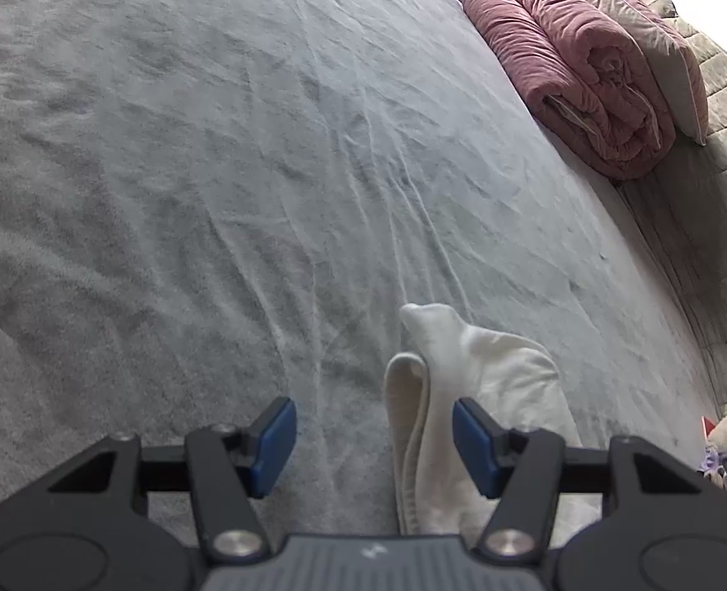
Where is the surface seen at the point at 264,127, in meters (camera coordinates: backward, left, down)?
(-0.264, 0.060, -0.101)

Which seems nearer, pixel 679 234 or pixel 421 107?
pixel 421 107

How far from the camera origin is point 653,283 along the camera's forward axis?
33.01 inches

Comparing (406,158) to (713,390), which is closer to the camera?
(406,158)

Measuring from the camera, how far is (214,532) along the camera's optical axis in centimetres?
6.3

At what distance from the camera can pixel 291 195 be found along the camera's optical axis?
9.84 inches

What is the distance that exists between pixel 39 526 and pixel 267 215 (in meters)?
0.19

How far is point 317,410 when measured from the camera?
18.9 centimetres

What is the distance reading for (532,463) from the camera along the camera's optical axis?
0.08 meters

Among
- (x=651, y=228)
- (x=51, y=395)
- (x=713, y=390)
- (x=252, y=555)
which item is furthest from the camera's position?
(x=651, y=228)

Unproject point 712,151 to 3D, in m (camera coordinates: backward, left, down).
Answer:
(-0.981, -0.967, -0.403)

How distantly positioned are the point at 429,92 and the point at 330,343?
39.9 cm

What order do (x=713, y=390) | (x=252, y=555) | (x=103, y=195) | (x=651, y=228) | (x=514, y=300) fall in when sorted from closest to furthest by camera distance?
(x=252, y=555) < (x=103, y=195) < (x=514, y=300) < (x=713, y=390) < (x=651, y=228)

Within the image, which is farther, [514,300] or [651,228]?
[651,228]

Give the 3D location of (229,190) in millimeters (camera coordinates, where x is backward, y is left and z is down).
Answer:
(-220, 66, -52)

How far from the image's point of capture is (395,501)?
185 mm

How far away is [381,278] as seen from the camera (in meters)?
0.26

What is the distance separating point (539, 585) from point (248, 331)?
0.15m

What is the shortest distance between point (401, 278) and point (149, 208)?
0.15 meters

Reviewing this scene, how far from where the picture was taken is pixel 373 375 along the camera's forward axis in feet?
0.73

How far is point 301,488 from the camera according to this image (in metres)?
0.16

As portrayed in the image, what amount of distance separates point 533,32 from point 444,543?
116.4cm

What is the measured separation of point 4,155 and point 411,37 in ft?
2.00
